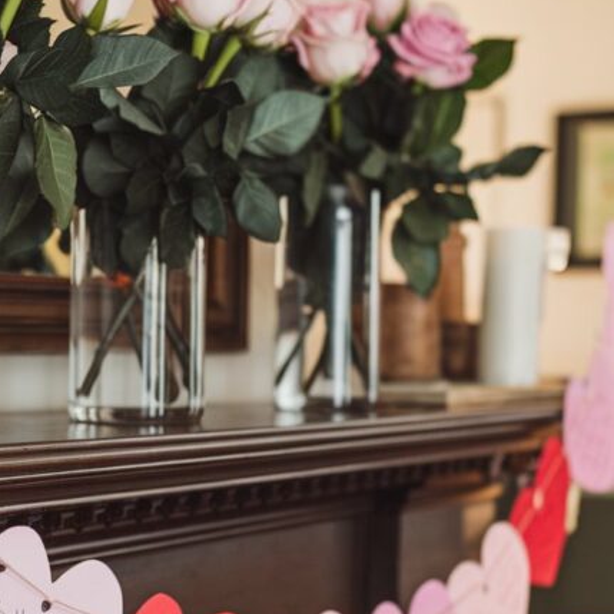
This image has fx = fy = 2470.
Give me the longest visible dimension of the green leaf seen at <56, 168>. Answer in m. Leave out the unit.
0.07
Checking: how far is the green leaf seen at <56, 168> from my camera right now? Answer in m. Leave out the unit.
1.60
